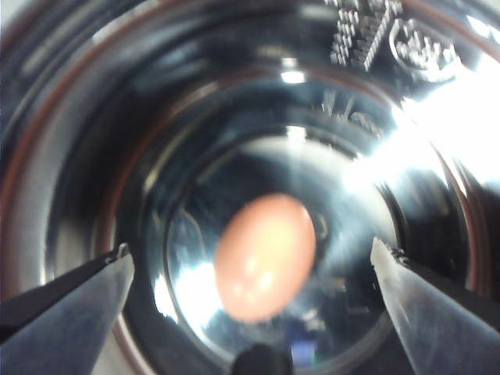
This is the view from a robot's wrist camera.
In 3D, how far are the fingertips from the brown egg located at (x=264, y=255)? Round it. 1 centimetre
